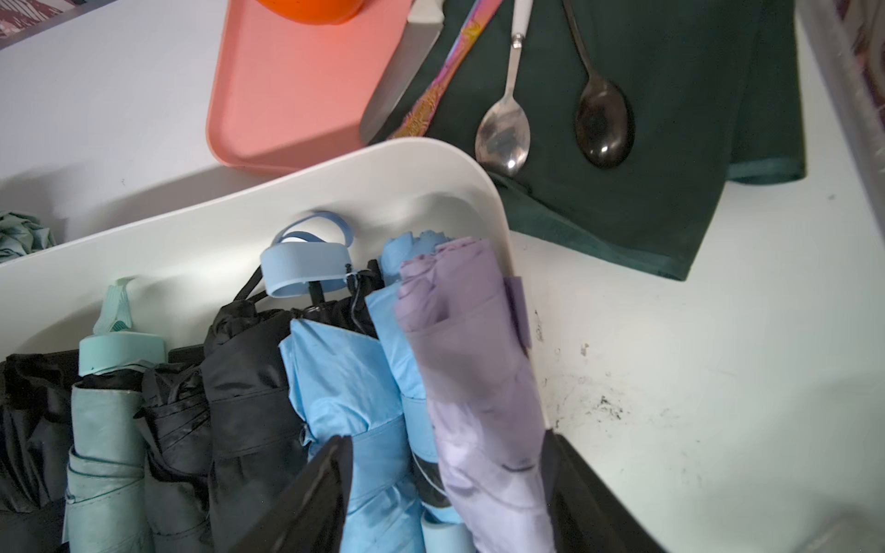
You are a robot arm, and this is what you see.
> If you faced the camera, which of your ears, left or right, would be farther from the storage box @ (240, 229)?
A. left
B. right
A.
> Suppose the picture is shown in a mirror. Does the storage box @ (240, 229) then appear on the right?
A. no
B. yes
B.
